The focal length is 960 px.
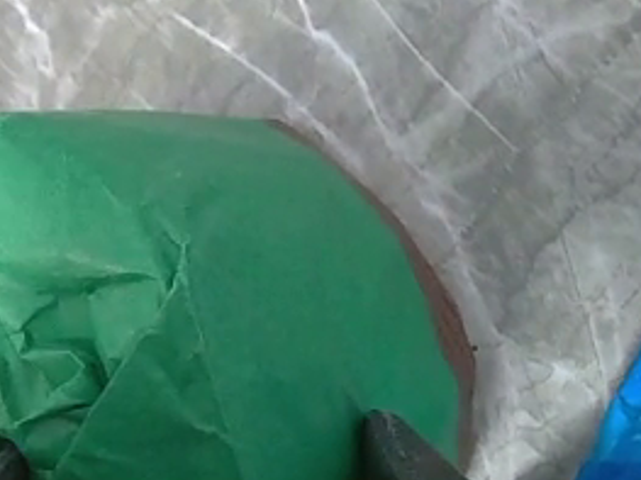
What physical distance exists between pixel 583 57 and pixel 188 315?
0.114 m

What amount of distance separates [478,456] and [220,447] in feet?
0.359

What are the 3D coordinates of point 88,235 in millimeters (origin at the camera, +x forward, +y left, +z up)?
(113, 28, 1)

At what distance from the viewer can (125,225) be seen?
113 millimetres

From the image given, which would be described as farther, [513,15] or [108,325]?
[513,15]

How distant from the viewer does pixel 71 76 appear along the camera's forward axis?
0.769ft

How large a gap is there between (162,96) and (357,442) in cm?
11.9

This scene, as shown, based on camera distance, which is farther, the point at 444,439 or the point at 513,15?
the point at 513,15

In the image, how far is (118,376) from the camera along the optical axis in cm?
11.1

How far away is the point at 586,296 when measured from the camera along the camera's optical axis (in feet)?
0.649

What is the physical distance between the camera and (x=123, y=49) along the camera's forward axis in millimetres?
229

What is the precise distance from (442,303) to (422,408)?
0.051 metres

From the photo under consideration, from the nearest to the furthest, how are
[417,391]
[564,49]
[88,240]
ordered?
[88,240]
[417,391]
[564,49]

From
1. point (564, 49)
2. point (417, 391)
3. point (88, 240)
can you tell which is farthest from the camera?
point (564, 49)

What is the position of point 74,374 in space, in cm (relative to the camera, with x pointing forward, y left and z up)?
(11.4, 3.0, -1.6)

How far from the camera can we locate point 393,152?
209 mm

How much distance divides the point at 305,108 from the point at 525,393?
0.078 m

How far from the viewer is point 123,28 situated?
0.747 feet

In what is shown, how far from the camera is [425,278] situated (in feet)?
0.668

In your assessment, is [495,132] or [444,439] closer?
[444,439]

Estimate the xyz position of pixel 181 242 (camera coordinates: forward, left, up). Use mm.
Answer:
(114, 17, 0)

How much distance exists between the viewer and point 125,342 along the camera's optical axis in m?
0.113
